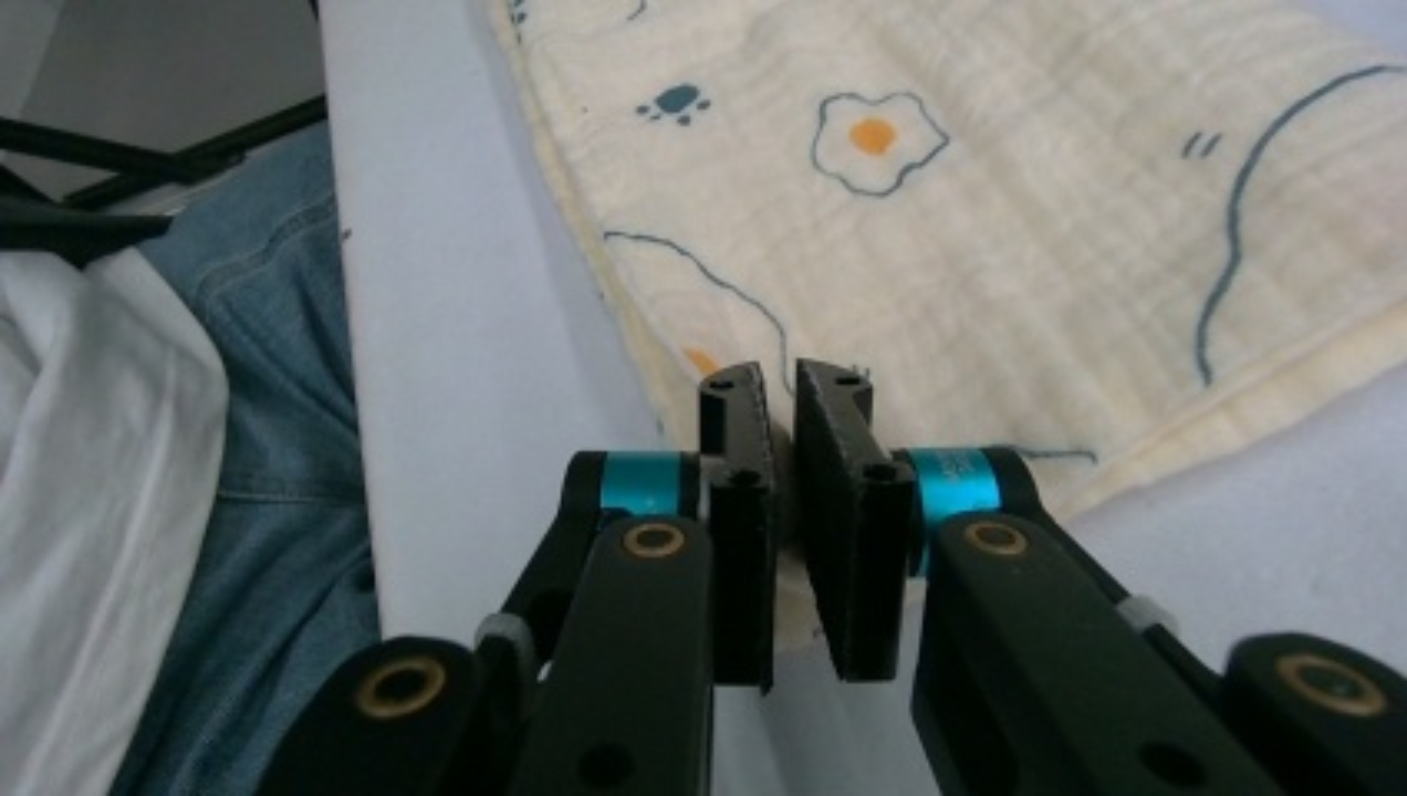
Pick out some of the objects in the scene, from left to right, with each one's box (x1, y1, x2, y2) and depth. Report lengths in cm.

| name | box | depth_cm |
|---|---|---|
| white shirt | [0, 249, 229, 796] | 24.4 |
| black metal chair | [0, 96, 325, 269] | 33.7 |
| blue denim jeans | [113, 126, 378, 796] | 25.2 |
| cream muslin cloth | [488, 0, 1407, 517] | 13.0 |

